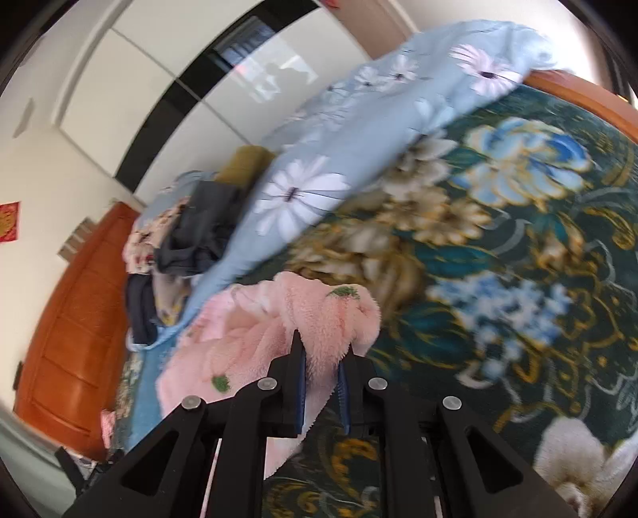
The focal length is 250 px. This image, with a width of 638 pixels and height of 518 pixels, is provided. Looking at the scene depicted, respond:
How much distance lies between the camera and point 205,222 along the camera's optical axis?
1.600 feet

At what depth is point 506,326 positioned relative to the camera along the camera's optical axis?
14.9 cm

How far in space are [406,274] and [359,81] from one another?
2.520 feet

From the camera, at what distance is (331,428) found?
0.197m

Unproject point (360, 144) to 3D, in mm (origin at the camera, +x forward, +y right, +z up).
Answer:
(354, 68, 207)

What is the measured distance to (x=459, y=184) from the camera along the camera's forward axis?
257 millimetres

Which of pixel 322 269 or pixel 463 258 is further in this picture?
pixel 322 269

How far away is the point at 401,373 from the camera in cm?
18.9

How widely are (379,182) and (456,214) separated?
161 mm

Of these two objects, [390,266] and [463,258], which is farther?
[390,266]

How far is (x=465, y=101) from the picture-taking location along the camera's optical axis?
283mm

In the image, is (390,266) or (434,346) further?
(390,266)

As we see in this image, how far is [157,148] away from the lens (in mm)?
1405

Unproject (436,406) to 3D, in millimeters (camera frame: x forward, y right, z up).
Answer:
(67, 40, -45)

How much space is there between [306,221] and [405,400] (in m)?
0.361

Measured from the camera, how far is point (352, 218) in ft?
1.192

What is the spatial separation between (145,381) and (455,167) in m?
1.077
